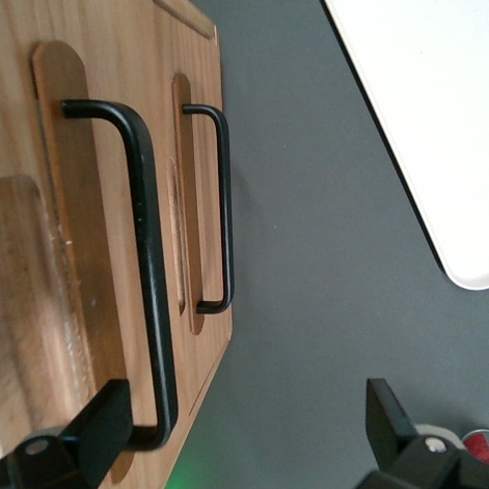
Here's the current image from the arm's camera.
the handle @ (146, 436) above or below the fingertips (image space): Below
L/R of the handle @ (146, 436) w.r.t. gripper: Left
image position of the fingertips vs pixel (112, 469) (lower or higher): Higher
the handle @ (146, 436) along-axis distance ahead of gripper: 4 cm
